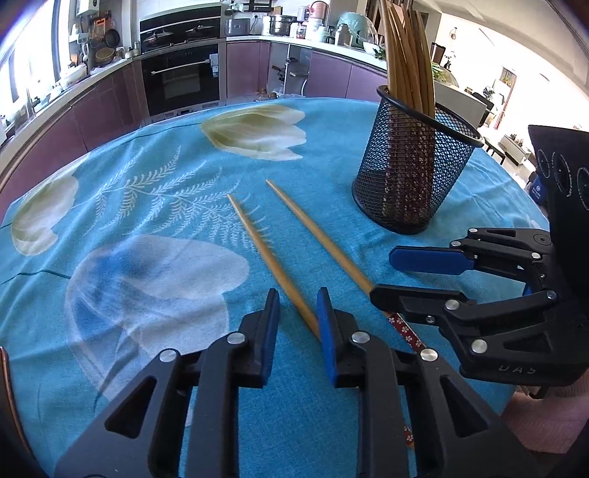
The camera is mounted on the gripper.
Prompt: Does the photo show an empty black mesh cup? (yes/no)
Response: no

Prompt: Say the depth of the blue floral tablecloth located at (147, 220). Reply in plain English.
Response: Around 14.9 centimeters.

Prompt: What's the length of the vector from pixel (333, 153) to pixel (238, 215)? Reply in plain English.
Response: 13.0 centimeters

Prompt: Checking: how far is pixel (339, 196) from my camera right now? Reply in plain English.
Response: Roughly 19.0 centimeters.

